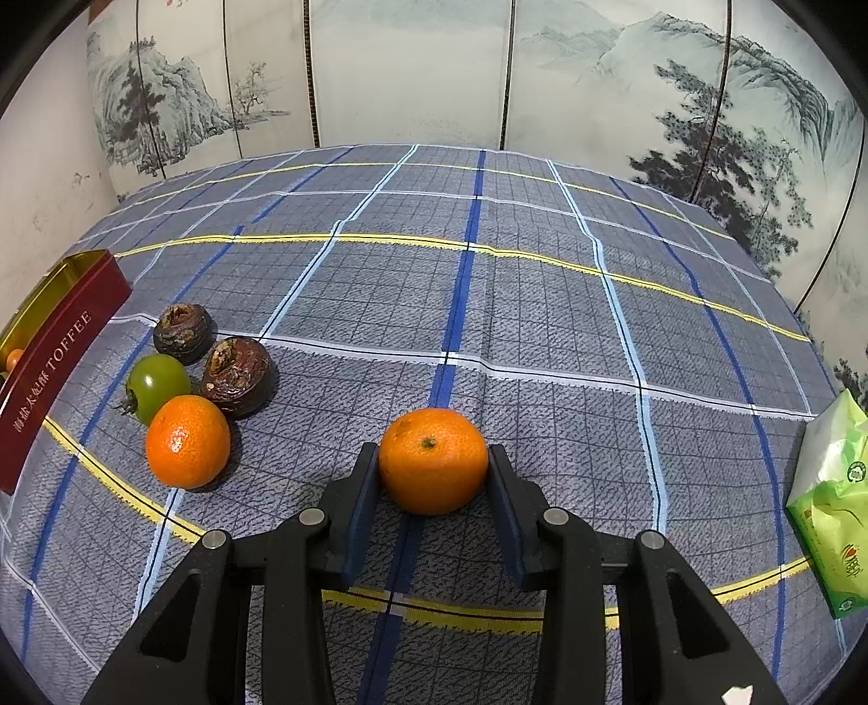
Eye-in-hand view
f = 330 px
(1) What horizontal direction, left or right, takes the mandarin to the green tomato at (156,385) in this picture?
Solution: left
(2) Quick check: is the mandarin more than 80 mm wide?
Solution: no
